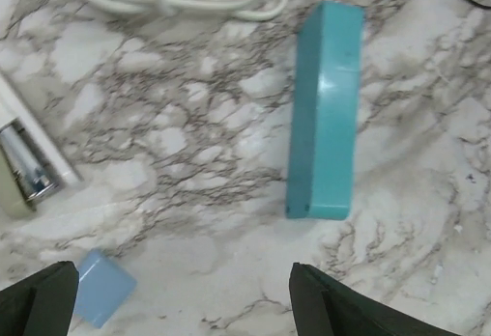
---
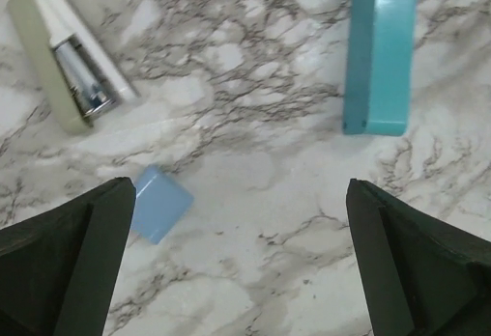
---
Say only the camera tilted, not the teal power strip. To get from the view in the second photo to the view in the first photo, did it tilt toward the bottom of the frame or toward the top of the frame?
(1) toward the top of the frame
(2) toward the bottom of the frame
(1) toward the top of the frame
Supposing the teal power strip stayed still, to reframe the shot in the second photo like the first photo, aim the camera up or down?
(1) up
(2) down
(1) up
